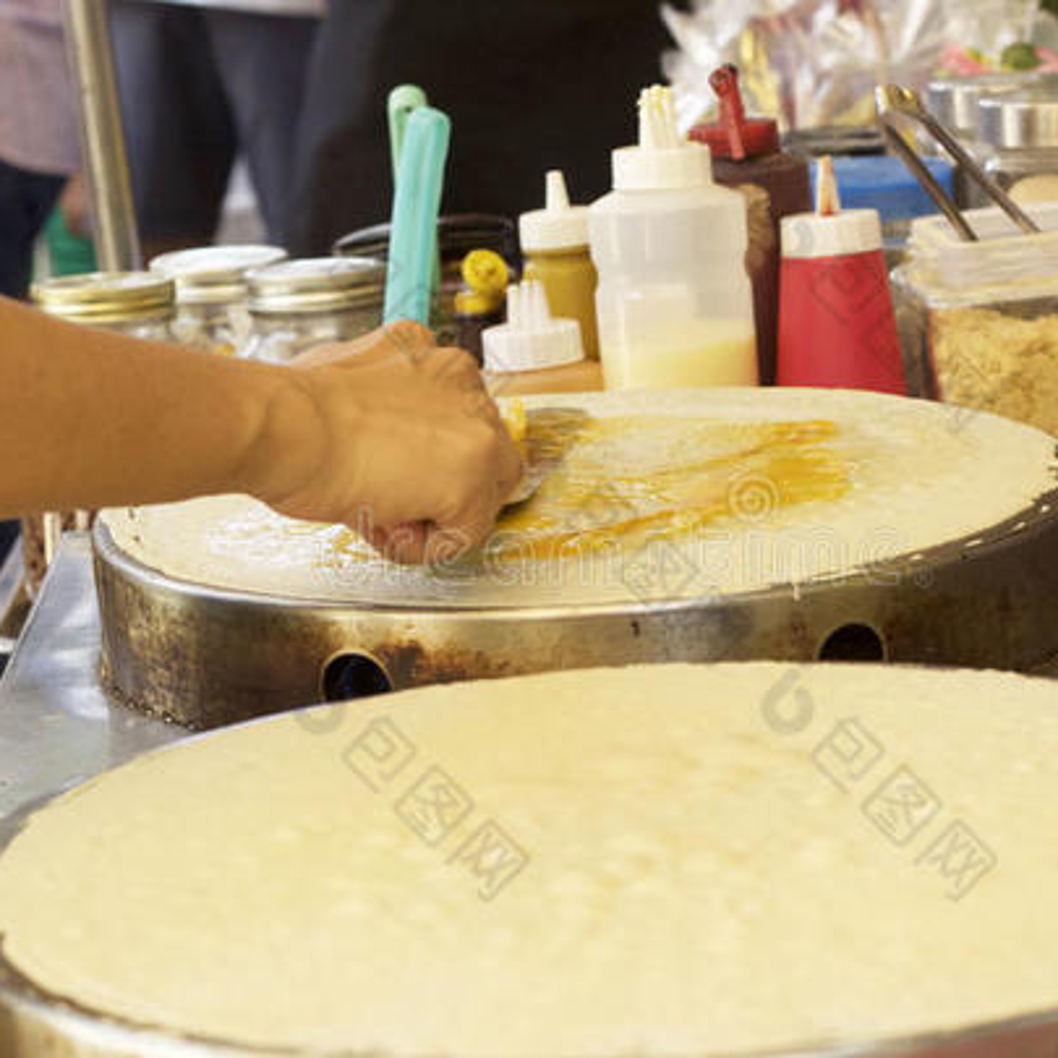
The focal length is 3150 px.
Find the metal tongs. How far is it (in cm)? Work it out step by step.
Location: (960, 155)
Edge pixels: (876, 87), (1027, 233)
Size in pixels = √((1027 − 876)² + (233 − 87)²) = 210 px
Actual size ≈ 10.5 cm
Depth = focal length × actual size / size in pixels = 3150 × 10.5 / 210 = 157.5 cm
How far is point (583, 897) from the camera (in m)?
0.992
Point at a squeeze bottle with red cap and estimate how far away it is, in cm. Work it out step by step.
Location: (761, 194)
Edge pixels: (735, 66), (774, 382)
Size in pixels = √((774 − 735)² + (382 − 66)²) = 318 px
Actual size ≈ 16.8 cm
Depth = focal length × actual size / size in pixels = 3150 × 16.8 / 318 = 166.4 cm
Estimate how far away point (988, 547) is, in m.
1.190
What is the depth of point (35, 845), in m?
1.050
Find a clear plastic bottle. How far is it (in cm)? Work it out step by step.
Location: (670, 265)
Edge pixels: (649, 90), (685, 385)
Size in pixels = √((685 − 649)² + (385 − 90)²) = 297 px
Actual size ≈ 14.7 cm
Depth = focal length × actual size / size in pixels = 3150 × 14.7 / 297 = 155.9 cm
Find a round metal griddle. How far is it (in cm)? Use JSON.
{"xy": [636, 609], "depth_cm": 116.2}
